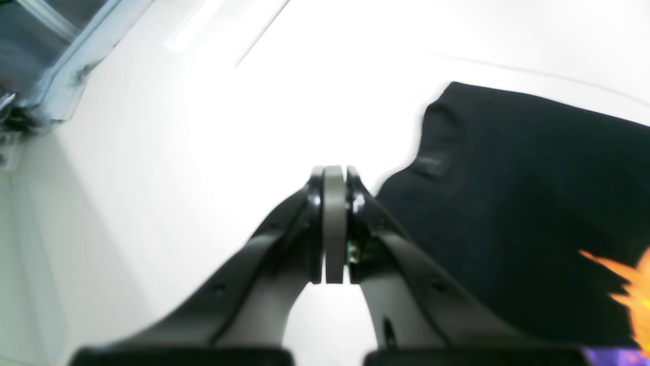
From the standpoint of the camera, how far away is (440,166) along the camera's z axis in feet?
0.81

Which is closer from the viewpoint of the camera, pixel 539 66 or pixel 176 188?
pixel 539 66

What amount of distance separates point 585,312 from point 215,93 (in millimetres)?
489

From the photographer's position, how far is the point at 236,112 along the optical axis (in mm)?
391

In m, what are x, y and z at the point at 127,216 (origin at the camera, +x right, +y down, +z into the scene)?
(-0.307, 0.046, 0.415)

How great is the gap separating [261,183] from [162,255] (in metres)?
0.16

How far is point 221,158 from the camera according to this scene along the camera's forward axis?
36.9cm

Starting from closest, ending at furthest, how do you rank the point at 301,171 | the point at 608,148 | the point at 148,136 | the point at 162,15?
the point at 608,148
the point at 301,171
the point at 148,136
the point at 162,15

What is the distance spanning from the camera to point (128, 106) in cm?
54.7

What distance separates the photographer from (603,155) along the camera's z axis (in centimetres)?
20.0

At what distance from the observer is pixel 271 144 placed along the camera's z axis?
33.8cm

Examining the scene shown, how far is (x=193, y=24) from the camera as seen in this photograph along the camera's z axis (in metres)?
0.56

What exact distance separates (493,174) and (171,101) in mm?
509

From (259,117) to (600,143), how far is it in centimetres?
34.4

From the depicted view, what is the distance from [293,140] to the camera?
32.5 centimetres

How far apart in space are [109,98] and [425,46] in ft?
2.16

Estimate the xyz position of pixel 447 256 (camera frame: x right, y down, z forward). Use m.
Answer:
(0.092, 0.055, 0.217)

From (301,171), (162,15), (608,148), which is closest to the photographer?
(608,148)

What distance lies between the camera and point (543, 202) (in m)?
0.21

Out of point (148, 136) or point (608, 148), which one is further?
point (148, 136)

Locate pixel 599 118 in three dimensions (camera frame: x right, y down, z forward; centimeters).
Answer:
(20.8, -5.2, 20.9)

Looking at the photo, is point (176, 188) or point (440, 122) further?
point (176, 188)
